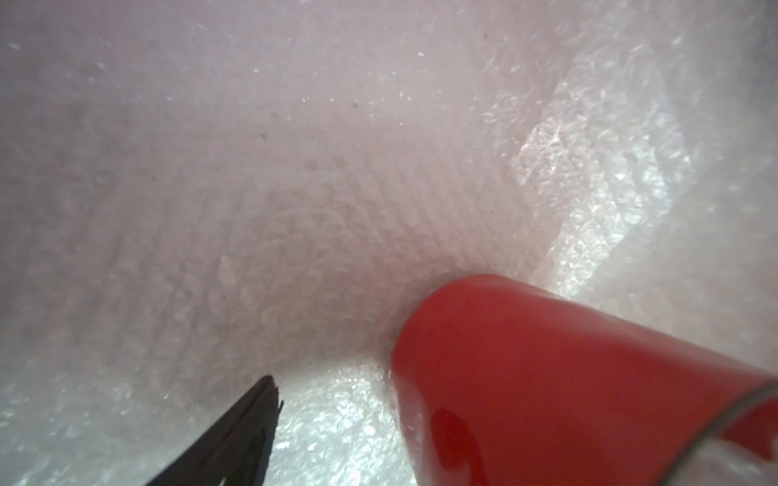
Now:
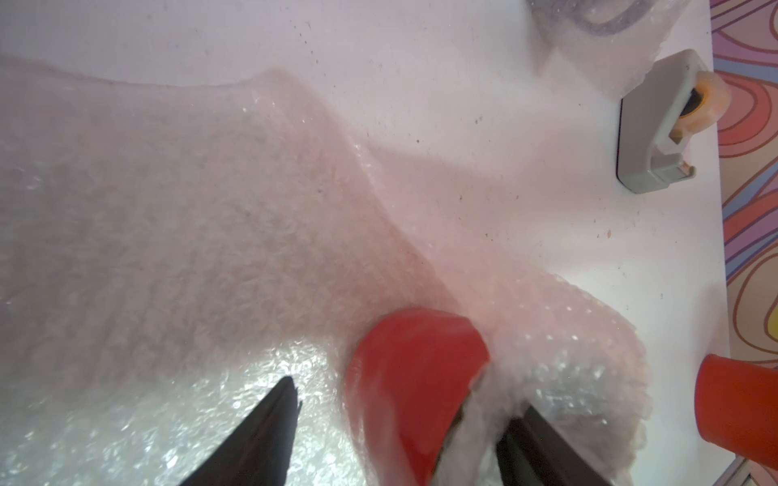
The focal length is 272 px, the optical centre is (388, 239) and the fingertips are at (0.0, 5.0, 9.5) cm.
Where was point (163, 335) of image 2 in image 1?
[180, 265]
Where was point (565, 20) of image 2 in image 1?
out of view
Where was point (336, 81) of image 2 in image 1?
out of view
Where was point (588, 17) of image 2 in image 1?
out of view
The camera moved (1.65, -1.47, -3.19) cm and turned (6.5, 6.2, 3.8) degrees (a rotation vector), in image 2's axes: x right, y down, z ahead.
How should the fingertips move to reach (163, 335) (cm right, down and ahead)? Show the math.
Match in image 1: (180, 265)
Lens distortion: small
With the camera's turn undone = (180, 265) rotated by (-6.5, -6.2, -3.8) degrees = (127, 317)
Parallax in x = 127 - 163 = -36 px
Pixels from centre = 127 - 388 = -261 px
Depth = (focal length * move right - pixels from centre * move ahead) / parallax = (272 * 1.65 - (-261) * (-3.19)) / (-36) = (448.8 - 832.59) / (-36) = -383.79 / (-36) = 10.7 cm
Right of the camera ≈ -8.9 cm
Down from the camera ≈ 3.6 cm
From the fingertips = (right, down, depth) - fingertips = (-8.9, 3.6, 10.7) - (0.0, 5.0, 9.5) = (-8.9, -1.4, 1.2) cm
Between the fingers? no
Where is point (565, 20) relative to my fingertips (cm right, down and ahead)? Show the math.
Match in image 1: out of view, so can't triangulate
Depth by eye ≈ 20.3 cm
Right of the camera ≈ 13.2 cm
Down from the camera ≈ -15.3 cm
From the fingertips = (right, down, depth) - fingertips = (13.2, -15.3, 20.3) - (0.0, 5.0, 9.5) = (13.2, -20.3, 10.8) cm
Between the fingers? no
